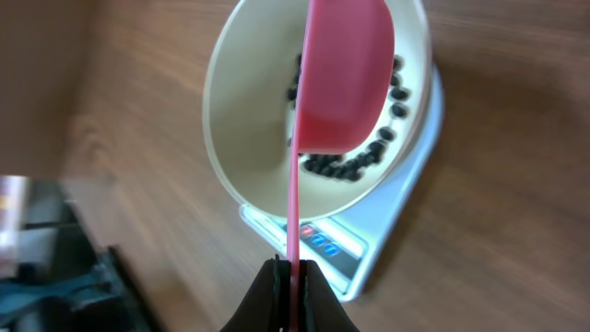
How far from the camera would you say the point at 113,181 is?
23.37 inches

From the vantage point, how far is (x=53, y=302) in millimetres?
426

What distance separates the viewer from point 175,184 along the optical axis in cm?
44.9

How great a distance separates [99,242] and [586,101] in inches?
30.27

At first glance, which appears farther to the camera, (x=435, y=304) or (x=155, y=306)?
(x=155, y=306)

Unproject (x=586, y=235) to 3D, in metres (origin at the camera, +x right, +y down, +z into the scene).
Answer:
(0.173, 0.041, 0.174)

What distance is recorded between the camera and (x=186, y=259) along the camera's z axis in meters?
0.425

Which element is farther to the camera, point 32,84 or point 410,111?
point 32,84

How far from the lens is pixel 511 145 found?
19.6cm

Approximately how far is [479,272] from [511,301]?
0.91 inches

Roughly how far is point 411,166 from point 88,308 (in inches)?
20.50

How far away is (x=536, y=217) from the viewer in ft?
0.616

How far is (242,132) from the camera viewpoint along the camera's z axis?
0.253m

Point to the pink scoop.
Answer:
(346, 83)

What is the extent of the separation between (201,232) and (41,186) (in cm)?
201.8

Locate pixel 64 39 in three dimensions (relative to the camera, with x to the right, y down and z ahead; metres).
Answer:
(-0.533, -0.295, 0.691)

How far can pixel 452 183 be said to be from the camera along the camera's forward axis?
21.8cm

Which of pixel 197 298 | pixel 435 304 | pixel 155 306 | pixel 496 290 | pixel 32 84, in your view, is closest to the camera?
pixel 496 290
